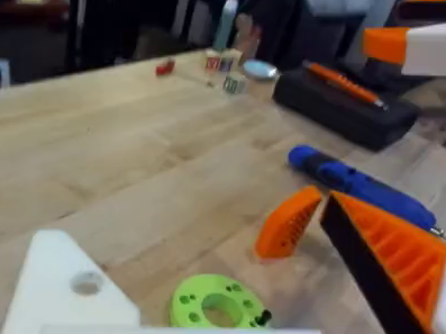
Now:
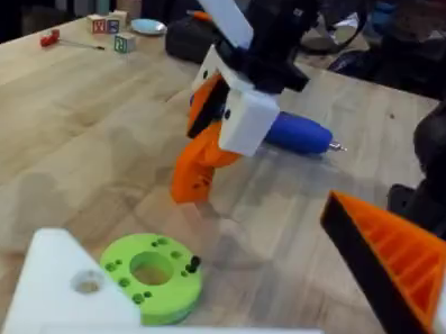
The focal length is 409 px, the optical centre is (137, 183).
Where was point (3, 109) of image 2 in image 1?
[113, 129]
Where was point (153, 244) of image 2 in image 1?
[227, 288]
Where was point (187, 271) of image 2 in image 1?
[255, 322]
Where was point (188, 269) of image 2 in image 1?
[257, 320]
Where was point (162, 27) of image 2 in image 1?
[274, 72]
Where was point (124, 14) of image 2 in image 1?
[239, 54]
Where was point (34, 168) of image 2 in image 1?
[130, 189]
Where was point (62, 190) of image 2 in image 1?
[151, 216]
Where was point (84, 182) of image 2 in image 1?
[173, 213]
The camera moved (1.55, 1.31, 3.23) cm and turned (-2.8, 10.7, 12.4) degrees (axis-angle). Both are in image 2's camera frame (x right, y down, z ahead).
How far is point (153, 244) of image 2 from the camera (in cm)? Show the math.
Same point in image 1: (227, 288)
Lens distortion: small
With the camera's turn undone = (227, 288) rotated by (2.8, -10.7, -12.4) degrees = (167, 252)
Disparity in x = 167 − 153 = 14 px
Pixels from centre = 167 − 137 = 30 px
Depth = (focal length × move right − pixels from centre × move ahead) ÷ disparity = (409 × 1.55 − 30 × 3.23) ÷ 14 = (633.95 − 96.9) ÷ 14 = 537.05 ÷ 14 = 38.4 cm
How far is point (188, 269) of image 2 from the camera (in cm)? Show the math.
Same point in image 1: (257, 320)
Lens distortion: small
With the camera's turn undone = (257, 320) rotated by (2.8, -10.7, -12.4) degrees = (200, 274)
Disparity in x = 200 − 188 = 12 px
Pixels from centre = 200 − 137 = 63 px
Depth = (focal length × move right − pixels from centre × move ahead) ÷ disparity = (409 × 1.55 − 63 × 3.23) ÷ 12 = (633.95 − 203.49) ÷ 12 = 430.46 ÷ 12 = 35.9 cm
